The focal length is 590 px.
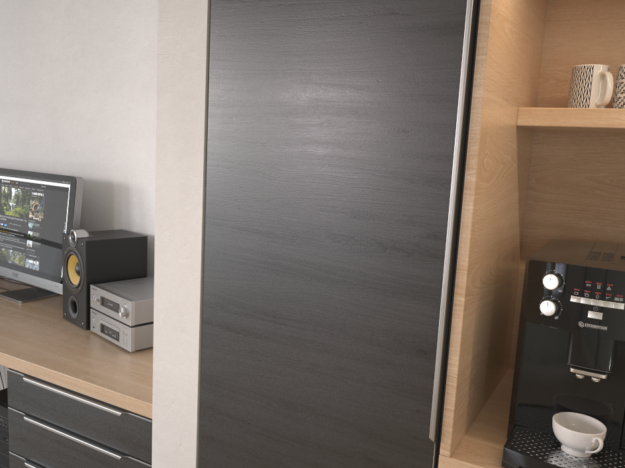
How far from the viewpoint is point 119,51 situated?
228 centimetres

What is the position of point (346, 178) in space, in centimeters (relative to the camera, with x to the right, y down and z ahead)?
(7, -11, 120)

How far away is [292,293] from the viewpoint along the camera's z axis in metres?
1.29

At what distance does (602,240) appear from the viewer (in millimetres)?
1517

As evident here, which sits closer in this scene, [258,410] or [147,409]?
[258,410]

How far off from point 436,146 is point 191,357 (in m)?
0.79

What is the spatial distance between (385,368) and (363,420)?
0.43 feet

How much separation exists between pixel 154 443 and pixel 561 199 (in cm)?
125

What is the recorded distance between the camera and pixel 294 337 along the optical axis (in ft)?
4.26

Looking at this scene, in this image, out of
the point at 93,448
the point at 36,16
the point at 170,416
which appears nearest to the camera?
the point at 170,416

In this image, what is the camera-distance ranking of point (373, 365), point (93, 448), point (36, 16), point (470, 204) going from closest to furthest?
point (470, 204) → point (373, 365) → point (93, 448) → point (36, 16)

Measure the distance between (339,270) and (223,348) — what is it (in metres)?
0.38

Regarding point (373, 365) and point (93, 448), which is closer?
point (373, 365)

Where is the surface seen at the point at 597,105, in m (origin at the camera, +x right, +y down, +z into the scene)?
(0.65, -0.29, 1.33)

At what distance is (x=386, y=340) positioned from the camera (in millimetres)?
1192

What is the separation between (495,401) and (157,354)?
0.85 metres

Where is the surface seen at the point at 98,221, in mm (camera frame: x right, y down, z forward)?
(-888, -51, 2430)

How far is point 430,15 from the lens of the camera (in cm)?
108

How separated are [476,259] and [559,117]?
0.41 meters

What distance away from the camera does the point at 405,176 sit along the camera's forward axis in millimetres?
1138

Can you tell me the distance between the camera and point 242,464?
4.62ft

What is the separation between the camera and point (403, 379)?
1183mm

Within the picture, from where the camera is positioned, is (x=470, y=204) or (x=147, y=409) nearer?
(x=470, y=204)
